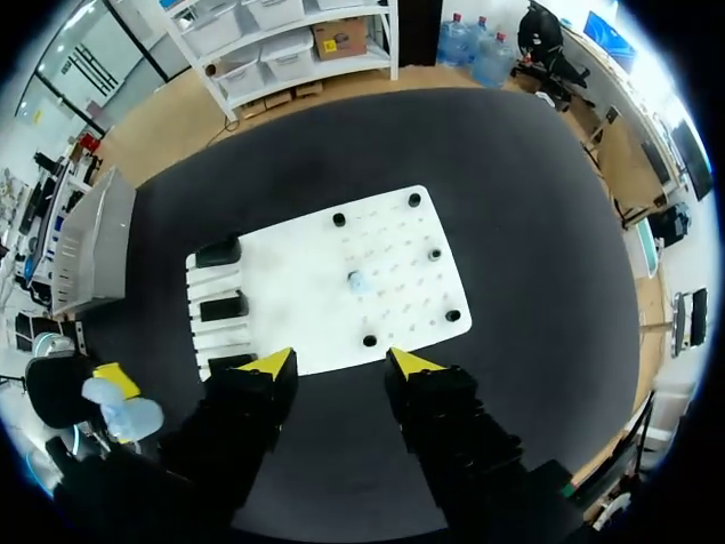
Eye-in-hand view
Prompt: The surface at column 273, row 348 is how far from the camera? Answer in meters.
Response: ~0.219 meters.

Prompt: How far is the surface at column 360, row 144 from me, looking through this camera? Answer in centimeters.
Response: ~26.7 centimeters.

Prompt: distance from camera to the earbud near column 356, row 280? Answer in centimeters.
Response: ~21.7 centimeters.

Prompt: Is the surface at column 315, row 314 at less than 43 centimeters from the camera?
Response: Yes.

